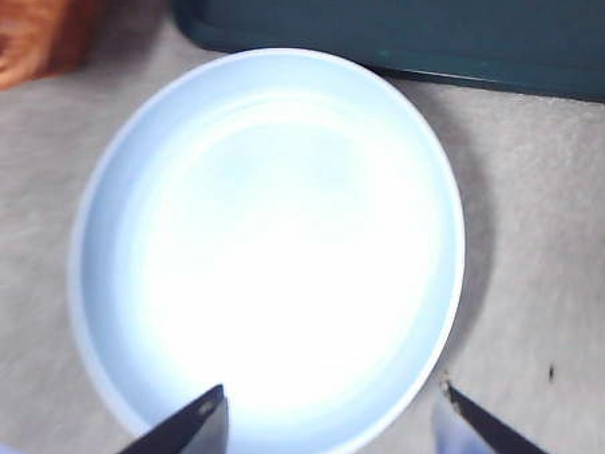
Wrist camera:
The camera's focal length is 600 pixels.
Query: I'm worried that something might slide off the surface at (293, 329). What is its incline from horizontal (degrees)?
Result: 0
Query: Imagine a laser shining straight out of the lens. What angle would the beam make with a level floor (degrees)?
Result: 67
